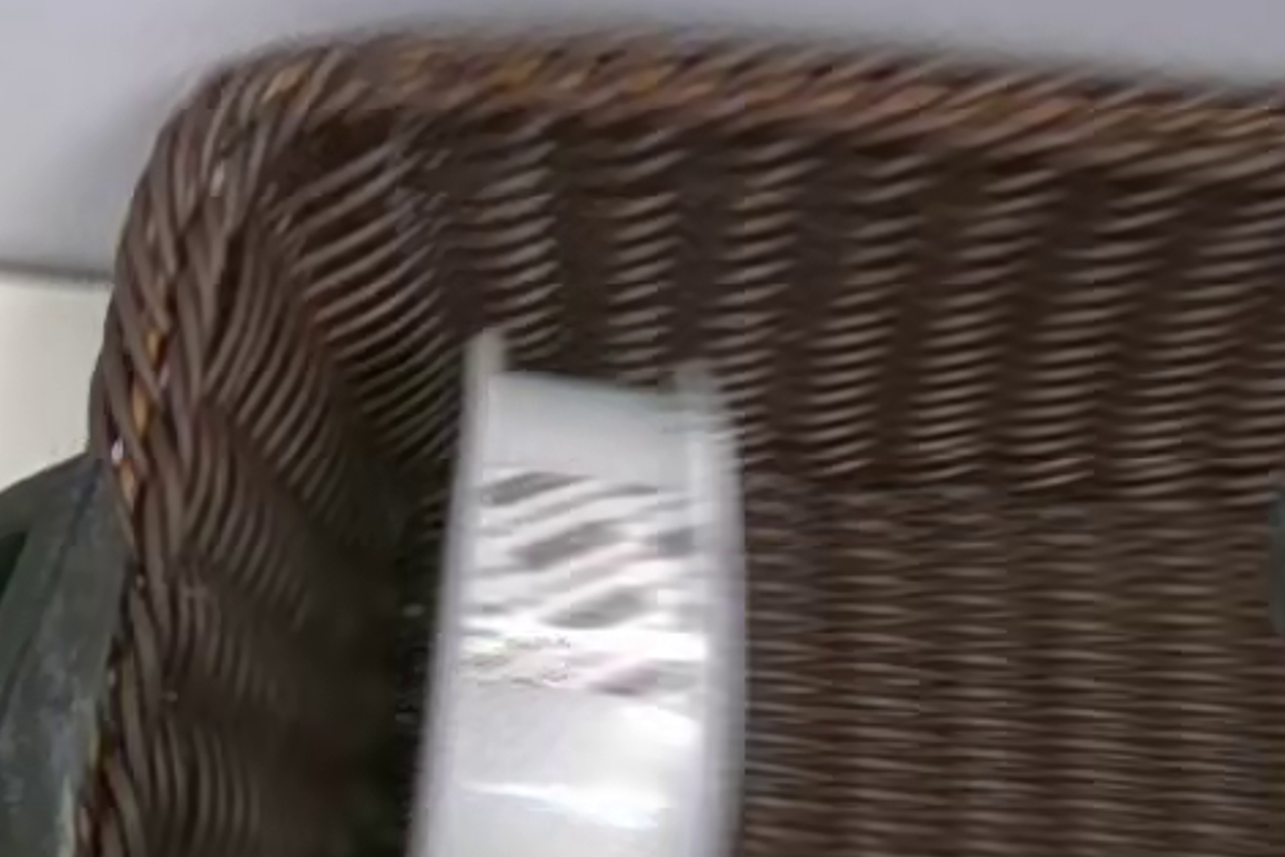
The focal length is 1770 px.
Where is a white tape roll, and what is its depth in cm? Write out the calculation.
Position in the image: (574, 721)
Edges: (430, 675), (742, 711)
Span in pixels = √((742 − 430)² + (711 − 675)²) = 314 px
Actual span ≈ 4.3 cm
Distance from the camera = focal length × actual span / span in pixels = 1770 × 4.3 / 314 = 24.2 cm
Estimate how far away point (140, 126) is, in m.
0.323
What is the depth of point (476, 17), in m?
0.282
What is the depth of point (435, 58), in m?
0.276
